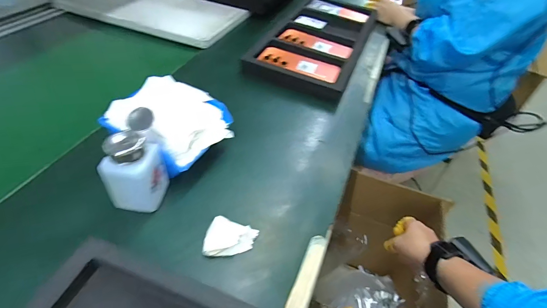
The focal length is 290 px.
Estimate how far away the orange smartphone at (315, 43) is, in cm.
71.3
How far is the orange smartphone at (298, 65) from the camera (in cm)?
63.3
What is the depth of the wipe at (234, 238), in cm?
35.1
